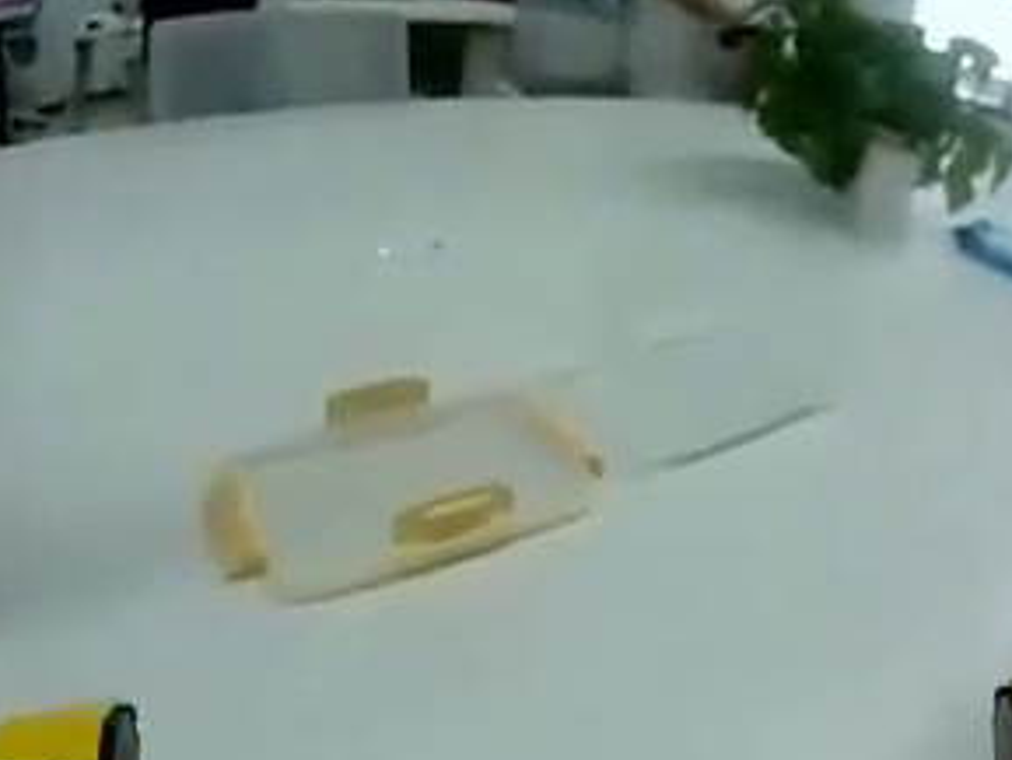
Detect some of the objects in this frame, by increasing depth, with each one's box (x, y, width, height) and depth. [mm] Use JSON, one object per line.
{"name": "clear plastic container", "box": [207, 378, 395, 224], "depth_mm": 374}
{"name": "gray mesh chair", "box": [147, 4, 263, 119], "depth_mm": 1110}

